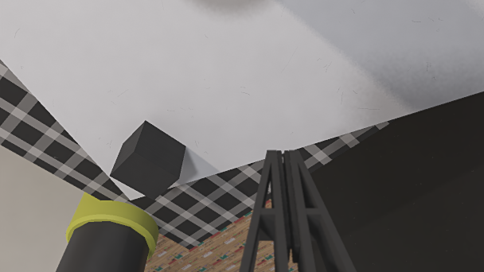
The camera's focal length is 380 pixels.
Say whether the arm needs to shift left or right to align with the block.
left
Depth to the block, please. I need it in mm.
295 mm
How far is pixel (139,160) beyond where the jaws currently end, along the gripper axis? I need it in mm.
117 mm
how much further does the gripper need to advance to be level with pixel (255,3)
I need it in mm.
153 mm
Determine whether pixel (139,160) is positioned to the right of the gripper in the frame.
nope
